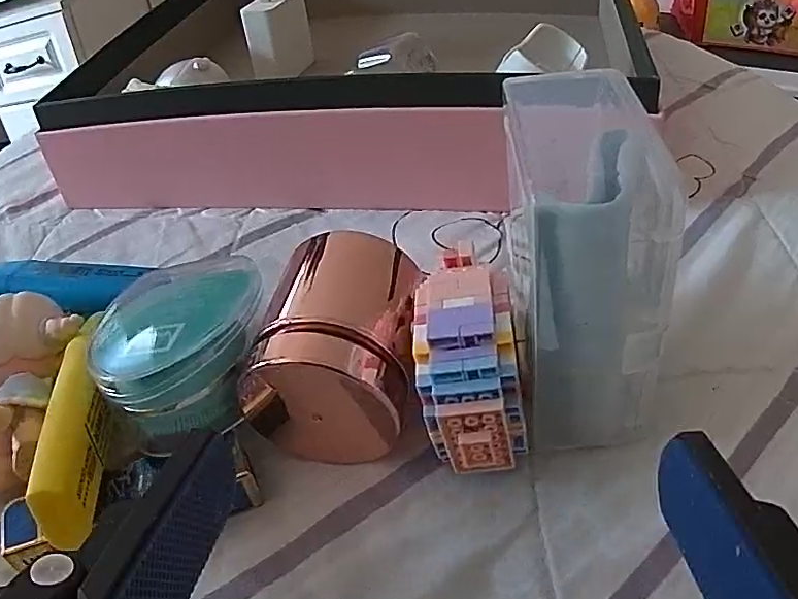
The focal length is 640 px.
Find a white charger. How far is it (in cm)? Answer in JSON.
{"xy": [277, 34], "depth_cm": 33.6}
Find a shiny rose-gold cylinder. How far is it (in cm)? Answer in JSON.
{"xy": [332, 362], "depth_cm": 15.1}
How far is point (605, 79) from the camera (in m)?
0.145
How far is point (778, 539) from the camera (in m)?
0.074
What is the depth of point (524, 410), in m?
0.157
